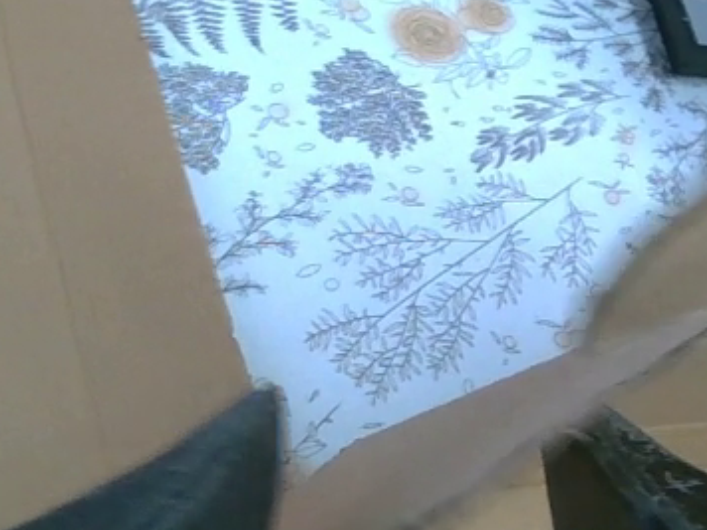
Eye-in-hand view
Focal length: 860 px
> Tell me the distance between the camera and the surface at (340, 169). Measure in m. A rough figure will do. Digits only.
0.40
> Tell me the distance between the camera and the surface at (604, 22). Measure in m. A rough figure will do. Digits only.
0.48
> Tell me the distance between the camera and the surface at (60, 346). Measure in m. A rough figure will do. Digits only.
0.33
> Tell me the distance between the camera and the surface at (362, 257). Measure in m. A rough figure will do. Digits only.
0.38
